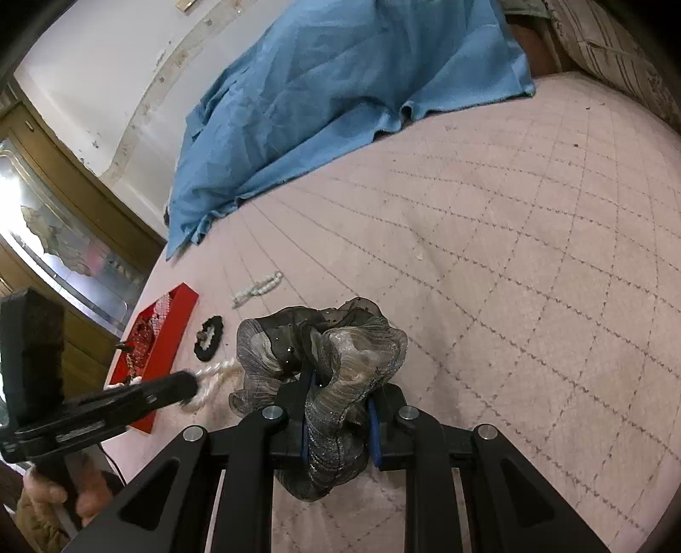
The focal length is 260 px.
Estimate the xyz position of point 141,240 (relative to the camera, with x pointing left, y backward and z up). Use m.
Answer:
(1.026, -1.081, 0.273)

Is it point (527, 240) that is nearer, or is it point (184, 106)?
point (527, 240)

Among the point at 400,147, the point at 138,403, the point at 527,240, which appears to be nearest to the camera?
the point at 138,403

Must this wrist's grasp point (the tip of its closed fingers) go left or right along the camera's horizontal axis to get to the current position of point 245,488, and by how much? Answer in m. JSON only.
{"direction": "left", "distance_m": 0.022}

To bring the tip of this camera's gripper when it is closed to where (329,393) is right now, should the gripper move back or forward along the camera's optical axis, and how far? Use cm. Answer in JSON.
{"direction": "back", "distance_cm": 4.5}

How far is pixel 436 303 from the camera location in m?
0.150

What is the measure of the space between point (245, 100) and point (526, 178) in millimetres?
510

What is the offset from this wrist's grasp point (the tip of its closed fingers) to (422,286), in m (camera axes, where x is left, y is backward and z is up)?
(-0.055, -0.036, 0.041)

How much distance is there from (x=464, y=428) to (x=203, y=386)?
0.572 ft

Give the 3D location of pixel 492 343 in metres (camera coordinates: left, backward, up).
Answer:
(-0.081, -0.116, -0.026)

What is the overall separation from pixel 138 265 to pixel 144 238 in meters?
0.150

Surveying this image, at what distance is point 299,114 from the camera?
0.393 meters

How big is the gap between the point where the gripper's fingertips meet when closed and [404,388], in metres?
0.039

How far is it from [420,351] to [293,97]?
462 millimetres

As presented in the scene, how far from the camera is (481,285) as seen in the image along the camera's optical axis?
138mm

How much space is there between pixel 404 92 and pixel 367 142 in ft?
0.417

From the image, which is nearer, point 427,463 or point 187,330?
point 427,463

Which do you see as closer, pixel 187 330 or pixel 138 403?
pixel 138 403

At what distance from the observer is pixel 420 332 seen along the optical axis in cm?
14.6

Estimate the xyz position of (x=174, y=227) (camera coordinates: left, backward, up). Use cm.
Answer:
(49.5, -67.0, 19.8)

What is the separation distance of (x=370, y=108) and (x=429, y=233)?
0.334m

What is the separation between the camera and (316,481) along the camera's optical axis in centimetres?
7.8

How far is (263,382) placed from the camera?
0.400 feet

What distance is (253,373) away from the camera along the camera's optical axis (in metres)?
0.126

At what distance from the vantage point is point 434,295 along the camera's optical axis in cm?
15.4

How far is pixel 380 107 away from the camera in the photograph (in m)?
0.369

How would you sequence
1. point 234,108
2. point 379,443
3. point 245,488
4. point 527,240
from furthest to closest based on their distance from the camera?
point 234,108, point 527,240, point 379,443, point 245,488
